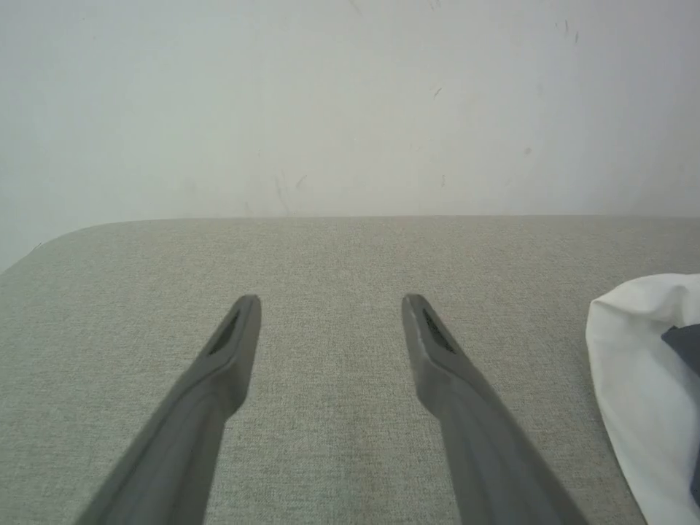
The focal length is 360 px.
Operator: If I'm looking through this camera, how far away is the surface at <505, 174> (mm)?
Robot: The surface at <505, 174> is at a depth of 568mm.
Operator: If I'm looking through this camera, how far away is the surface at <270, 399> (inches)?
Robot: Along the camera's viewing axis, the surface at <270, 399> is 8.2in out.
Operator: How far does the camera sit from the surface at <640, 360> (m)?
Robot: Measured from the camera, the surface at <640, 360> is 0.180m away.
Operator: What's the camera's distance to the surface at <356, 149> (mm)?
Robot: The camera is separated from the surface at <356, 149> by 539mm.
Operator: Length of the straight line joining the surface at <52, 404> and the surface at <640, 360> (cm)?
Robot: distance from the surface at <52, 404> to the surface at <640, 360> is roughly 32.9cm
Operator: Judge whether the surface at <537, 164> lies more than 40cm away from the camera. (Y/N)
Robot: Y
